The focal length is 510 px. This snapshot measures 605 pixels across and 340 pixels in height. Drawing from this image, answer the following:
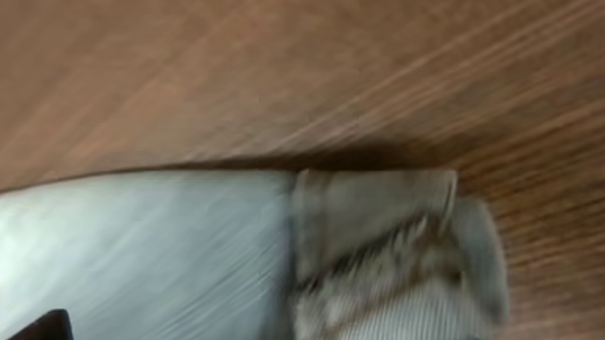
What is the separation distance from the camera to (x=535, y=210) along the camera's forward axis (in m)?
0.117

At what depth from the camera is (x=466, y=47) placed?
0.121m

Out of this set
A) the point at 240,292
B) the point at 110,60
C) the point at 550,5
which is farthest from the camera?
the point at 110,60

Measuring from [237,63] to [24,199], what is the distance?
133 mm

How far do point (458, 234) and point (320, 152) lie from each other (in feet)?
0.137

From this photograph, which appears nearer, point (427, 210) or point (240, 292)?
point (427, 210)

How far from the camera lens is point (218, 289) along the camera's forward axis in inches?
6.30

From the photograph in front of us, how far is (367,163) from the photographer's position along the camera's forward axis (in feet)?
0.444

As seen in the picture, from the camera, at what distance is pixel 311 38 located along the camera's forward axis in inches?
5.53

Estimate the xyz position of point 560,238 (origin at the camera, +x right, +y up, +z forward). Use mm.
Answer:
(55, -15, 115)

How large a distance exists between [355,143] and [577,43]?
54 millimetres

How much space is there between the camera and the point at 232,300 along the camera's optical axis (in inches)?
6.18

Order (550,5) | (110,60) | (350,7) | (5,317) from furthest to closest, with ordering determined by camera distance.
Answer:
(5,317)
(110,60)
(350,7)
(550,5)

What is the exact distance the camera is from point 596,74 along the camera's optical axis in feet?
0.357

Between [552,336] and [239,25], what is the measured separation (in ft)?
0.375

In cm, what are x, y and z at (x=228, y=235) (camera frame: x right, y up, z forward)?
(-2.3, -2.0, 15.7)

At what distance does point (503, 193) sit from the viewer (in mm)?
119

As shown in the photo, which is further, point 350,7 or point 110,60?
point 110,60

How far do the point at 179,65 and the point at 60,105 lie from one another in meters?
0.069

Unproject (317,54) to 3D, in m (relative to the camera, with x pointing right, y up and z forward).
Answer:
(0.004, 0.032, 0.140)

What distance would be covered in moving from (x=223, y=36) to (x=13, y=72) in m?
0.122

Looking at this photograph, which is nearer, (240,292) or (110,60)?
(240,292)

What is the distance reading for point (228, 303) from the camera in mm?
158
